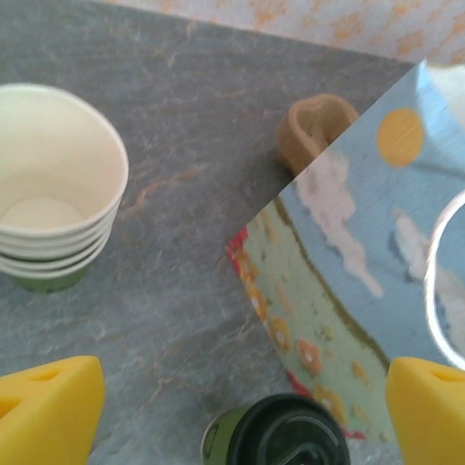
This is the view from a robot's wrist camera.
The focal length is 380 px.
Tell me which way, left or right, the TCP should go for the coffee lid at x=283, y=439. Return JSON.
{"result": "right"}
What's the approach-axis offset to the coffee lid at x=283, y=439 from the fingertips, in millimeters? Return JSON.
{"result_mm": 91}
